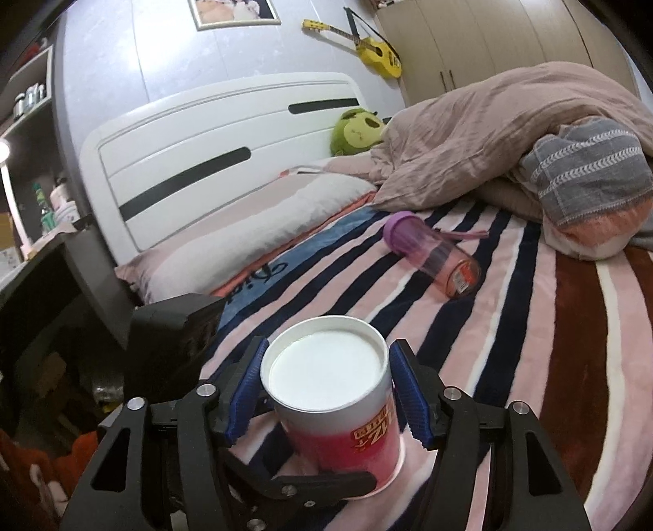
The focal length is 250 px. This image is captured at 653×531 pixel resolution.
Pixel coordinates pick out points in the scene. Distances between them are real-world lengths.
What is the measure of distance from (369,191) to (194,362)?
65.7cm

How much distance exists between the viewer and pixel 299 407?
86 mm

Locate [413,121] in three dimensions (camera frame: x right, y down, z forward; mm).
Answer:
(263, -469, 609)

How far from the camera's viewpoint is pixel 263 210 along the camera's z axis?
0.57 metres

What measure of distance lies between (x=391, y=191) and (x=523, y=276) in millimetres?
373

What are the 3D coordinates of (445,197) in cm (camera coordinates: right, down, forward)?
(25.5, -17.3, 47.0)

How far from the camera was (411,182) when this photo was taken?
0.51m

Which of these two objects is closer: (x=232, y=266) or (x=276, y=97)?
(x=232, y=266)

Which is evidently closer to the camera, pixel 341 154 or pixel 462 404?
pixel 462 404

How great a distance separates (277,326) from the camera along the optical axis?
0.33 m

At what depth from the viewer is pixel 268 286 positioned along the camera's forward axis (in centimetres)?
42.2

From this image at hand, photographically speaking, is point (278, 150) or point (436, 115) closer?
point (436, 115)

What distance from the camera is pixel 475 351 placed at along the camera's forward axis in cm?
20.0

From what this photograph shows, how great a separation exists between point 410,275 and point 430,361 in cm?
15.0

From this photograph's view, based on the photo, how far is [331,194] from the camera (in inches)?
23.94

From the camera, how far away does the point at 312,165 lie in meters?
0.84

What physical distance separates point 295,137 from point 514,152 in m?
0.89

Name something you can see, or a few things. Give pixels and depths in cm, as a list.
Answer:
- white headboard [212,135]: 74.2 cm
- bunched duvet [509,122]: 29.8 cm
- green plush [355,130]: 101.5 cm
- cup [330,392]: 9.0 cm
